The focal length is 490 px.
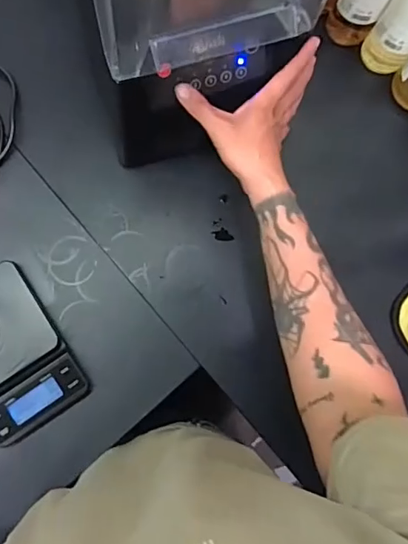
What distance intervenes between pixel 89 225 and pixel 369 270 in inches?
14.87

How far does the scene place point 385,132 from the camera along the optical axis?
72.0cm

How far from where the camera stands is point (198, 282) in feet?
2.13

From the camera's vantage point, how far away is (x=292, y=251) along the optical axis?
18.85 inches

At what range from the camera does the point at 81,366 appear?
2.032 feet

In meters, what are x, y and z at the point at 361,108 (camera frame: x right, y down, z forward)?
(0.225, -0.244, 0.733)

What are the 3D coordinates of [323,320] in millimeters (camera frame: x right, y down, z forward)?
(102, 40, 454)

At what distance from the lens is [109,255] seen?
2.085ft

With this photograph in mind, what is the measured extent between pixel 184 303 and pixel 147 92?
26.8cm

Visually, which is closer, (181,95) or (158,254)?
(181,95)

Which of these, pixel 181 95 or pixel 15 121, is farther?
pixel 15 121

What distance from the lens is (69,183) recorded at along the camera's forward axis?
654 mm

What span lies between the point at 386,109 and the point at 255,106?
30.5cm

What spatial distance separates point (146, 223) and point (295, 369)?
0.937 feet

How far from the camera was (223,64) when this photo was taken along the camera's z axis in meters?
0.53

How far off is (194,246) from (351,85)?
346 millimetres

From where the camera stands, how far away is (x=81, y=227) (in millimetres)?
639

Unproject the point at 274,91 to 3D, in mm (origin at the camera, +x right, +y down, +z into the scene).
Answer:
(70, -191, 510)

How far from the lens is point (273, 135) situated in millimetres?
516

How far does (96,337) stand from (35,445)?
0.15 m
